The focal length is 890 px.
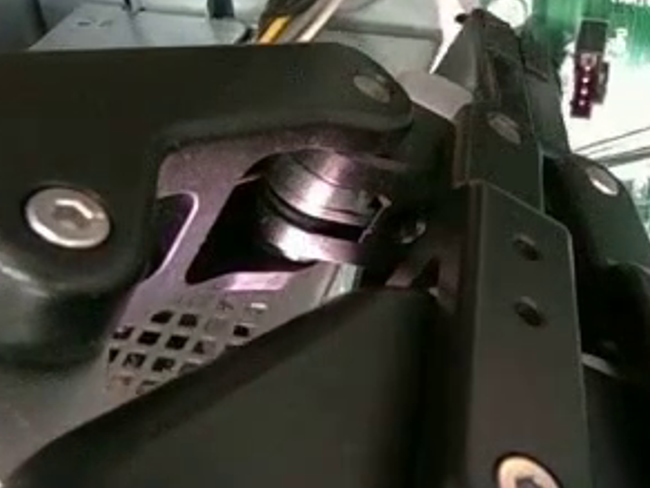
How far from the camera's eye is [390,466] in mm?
73

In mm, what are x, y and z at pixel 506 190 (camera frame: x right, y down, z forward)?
(24, -7, 114)

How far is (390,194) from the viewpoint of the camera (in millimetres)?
121

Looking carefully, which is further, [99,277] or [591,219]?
[591,219]

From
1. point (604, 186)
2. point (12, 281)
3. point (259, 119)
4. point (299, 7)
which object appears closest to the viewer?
point (12, 281)

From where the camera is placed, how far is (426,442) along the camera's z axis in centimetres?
7.4

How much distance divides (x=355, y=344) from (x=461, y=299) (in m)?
0.01

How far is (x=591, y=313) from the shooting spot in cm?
11.0

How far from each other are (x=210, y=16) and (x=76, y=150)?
0.12 metres

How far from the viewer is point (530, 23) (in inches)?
6.61

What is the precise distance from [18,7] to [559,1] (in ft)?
0.42

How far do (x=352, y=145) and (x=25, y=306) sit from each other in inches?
2.07

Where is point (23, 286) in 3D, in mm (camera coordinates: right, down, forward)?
(-23, 3, 72)

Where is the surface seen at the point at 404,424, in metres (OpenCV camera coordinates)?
(0.007, 0.016, 0.078)

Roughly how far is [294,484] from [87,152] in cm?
3.7

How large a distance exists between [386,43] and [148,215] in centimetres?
11.5

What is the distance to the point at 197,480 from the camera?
0.07 m

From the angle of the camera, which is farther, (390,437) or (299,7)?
(299,7)

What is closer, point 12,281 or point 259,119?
point 12,281

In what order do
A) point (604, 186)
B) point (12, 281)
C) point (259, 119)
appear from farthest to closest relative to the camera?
point (604, 186) → point (259, 119) → point (12, 281)

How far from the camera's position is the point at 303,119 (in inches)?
4.20

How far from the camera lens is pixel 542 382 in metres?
0.08

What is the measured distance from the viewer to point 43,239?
75mm
